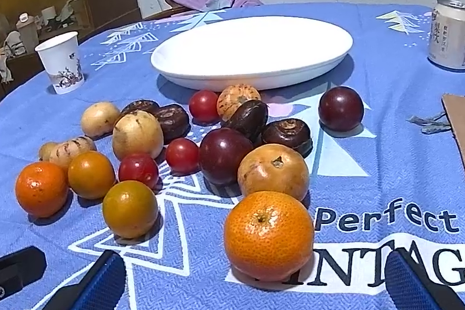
Operator: How far into the scene is the white oval plate near x=264, y=53, counting from the camera, in mm? No need to be exact.
Robot: 427 millimeters
Operator: Does the orange near x=270, y=225 measure wider than 20 millimeters across? Answer yes or no.
Robot: Yes
Operator: What distance separates the white oval plate near x=264, y=53 from the orange near x=270, y=225, in mm? No need to be exact.
Robot: 330 millimeters
